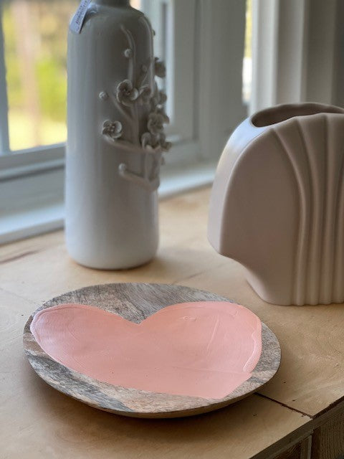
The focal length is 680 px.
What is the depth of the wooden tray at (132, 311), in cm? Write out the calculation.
Endpoints: (24, 349), (281, 349)
Physical size: about 20.9 cm
Size in pixels = 281 - 24 = 257 px
Depth = focal length * physical size / size in pixels = 680 * 20.9 / 257 = 55.3 cm
